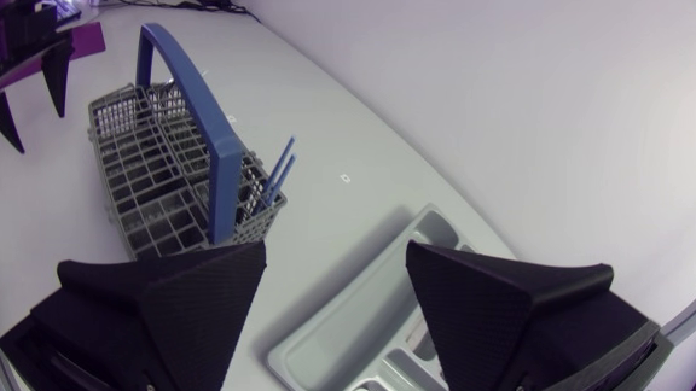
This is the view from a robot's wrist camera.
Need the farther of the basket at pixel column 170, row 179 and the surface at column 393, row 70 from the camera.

I think the surface at column 393, row 70.

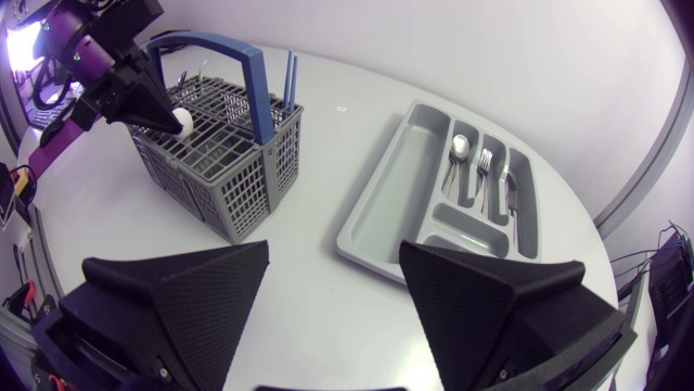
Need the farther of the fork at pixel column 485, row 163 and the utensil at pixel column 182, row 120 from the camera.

I think the fork.

